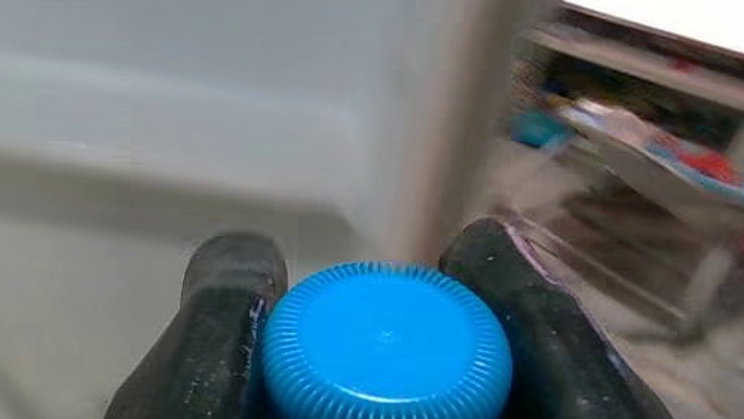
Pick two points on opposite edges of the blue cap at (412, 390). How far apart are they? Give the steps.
Physical span ≈ 2.7 cm
Edge pixels: (268, 390), (508, 390)
Apparent span = 508 - 268 = 240 px
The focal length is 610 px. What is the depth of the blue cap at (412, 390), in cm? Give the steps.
Distance from the camera = focal length * physical span / apparent span = 610 * 2.7 / 240 = 6.9 cm
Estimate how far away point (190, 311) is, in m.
0.07
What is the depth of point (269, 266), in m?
0.09
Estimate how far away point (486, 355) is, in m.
0.07
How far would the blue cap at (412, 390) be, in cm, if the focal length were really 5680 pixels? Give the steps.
Distance from the camera = focal length * physical span / apparent span = 5680 * 2.7 / 240 = 63.9 cm
